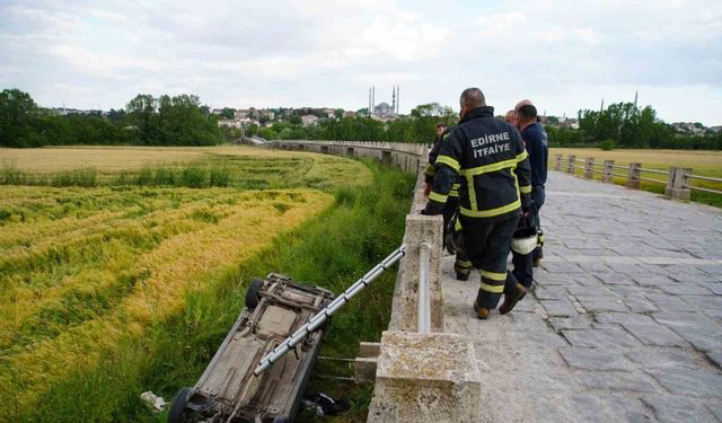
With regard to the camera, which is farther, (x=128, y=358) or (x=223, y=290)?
(x=223, y=290)

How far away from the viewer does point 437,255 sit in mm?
3719

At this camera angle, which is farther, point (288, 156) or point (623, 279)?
point (288, 156)

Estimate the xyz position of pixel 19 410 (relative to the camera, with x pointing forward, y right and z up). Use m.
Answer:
(4.32, -3.08, -1.79)

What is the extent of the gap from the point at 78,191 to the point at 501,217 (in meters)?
18.8

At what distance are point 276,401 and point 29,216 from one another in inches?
503

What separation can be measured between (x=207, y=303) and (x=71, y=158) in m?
36.3

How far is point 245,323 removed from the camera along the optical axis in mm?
4680

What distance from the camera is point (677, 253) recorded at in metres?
7.20

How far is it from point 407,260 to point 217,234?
28.0 ft

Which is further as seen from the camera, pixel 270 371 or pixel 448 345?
pixel 270 371

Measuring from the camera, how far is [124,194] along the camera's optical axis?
704 inches

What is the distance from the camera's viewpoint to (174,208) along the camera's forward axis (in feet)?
50.2

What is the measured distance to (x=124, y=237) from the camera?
11078 mm

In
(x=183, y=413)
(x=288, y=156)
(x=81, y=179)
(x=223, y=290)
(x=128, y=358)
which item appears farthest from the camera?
(x=288, y=156)

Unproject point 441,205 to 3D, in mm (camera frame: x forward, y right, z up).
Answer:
(3902, 657, 46)

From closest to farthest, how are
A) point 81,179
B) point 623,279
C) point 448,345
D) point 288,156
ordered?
point 448,345 < point 623,279 < point 81,179 < point 288,156

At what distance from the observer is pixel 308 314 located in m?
4.86

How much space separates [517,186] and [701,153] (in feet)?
210

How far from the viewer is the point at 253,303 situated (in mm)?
4988

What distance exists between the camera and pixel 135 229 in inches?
457

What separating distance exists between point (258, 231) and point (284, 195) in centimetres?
615

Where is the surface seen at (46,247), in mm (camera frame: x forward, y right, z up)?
(9883, -6484, -745)
